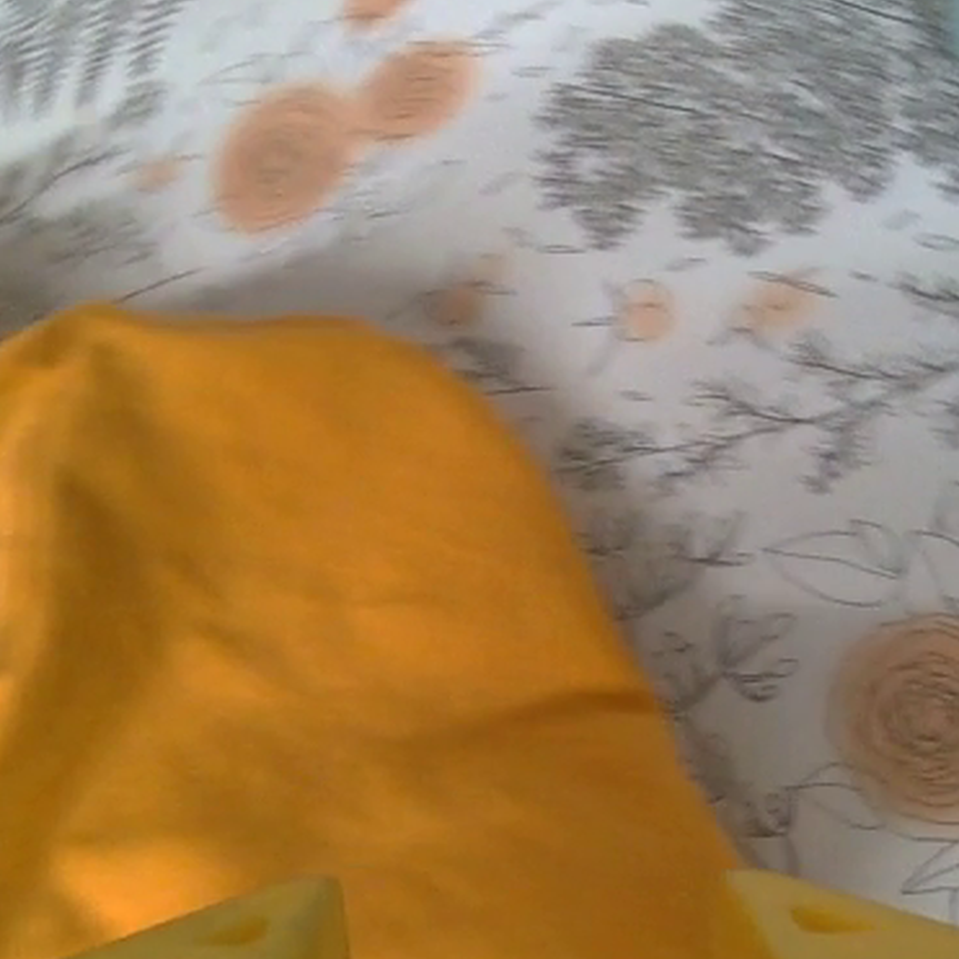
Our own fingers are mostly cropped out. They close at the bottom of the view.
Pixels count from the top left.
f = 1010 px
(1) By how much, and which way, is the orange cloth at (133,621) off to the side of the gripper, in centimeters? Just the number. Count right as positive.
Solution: -6.4
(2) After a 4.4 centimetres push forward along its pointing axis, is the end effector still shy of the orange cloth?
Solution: yes
